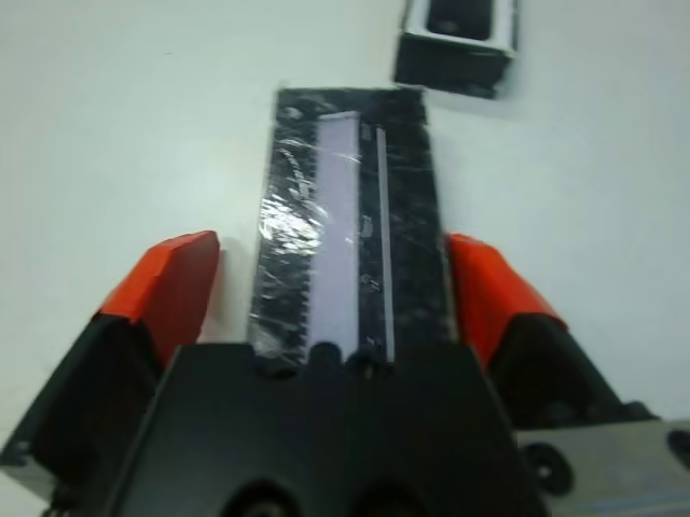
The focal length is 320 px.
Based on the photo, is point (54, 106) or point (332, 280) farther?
point (54, 106)

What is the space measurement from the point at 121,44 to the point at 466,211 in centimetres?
17.6

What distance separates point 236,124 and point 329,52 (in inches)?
2.44

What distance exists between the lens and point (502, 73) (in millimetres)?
137

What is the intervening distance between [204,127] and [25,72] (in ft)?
0.305

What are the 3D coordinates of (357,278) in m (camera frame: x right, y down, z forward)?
(0.009, 0.002, 0.091)

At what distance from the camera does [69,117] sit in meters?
0.135

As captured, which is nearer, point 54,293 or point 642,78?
point 54,293

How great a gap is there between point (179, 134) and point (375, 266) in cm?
10.2

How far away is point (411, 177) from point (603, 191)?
91mm

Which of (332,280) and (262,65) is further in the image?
(262,65)

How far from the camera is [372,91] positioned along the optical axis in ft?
0.385

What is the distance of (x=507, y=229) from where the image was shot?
12.2 centimetres

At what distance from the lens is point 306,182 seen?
10.5 cm

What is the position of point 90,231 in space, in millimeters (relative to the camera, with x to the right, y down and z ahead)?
(-85, -14, 117)

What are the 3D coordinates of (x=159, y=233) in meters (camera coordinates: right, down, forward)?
(-0.060, -0.014, 0.118)

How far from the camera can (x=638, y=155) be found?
0.461ft

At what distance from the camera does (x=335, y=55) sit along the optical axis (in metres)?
0.156

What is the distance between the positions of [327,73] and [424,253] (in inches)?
4.23

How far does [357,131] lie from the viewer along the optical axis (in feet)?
0.365

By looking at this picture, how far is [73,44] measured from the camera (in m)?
0.152
